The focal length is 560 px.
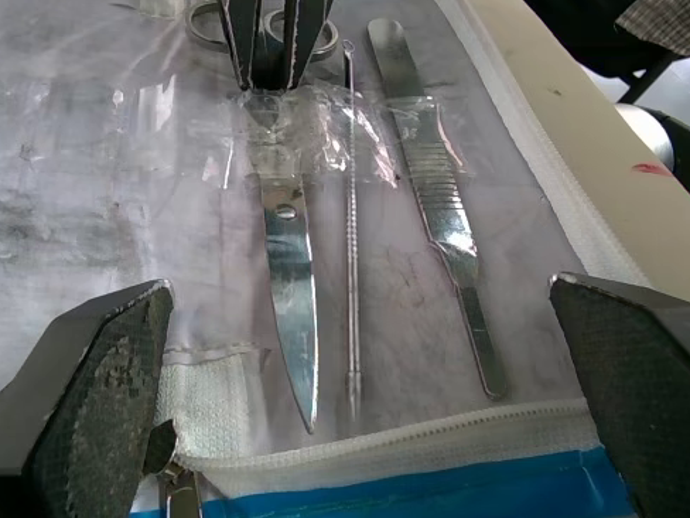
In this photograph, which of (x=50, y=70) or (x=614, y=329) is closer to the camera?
(x=614, y=329)

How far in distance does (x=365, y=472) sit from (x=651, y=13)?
80.4cm

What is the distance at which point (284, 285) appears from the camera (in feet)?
0.335

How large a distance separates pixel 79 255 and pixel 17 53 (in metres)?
0.068

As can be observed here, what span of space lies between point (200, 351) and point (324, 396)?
0.072 feet

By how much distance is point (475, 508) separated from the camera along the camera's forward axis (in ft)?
0.276

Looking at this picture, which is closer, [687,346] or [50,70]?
[687,346]

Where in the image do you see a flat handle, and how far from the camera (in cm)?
[443, 213], 11.8 cm

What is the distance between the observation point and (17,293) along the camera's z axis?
0.092 m

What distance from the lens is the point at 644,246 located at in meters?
0.129

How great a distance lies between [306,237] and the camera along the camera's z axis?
4.30 inches

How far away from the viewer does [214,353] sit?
92 mm

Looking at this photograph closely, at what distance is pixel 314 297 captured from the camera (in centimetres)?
10.1

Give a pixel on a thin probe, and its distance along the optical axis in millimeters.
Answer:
(352, 255), 108 millimeters

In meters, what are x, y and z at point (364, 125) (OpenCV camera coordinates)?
(0.004, -0.032, 0.131)

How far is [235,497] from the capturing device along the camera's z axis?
8.0 cm

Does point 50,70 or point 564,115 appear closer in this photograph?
point 50,70

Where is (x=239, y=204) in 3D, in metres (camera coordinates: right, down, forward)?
(-0.021, -0.011, 0.111)
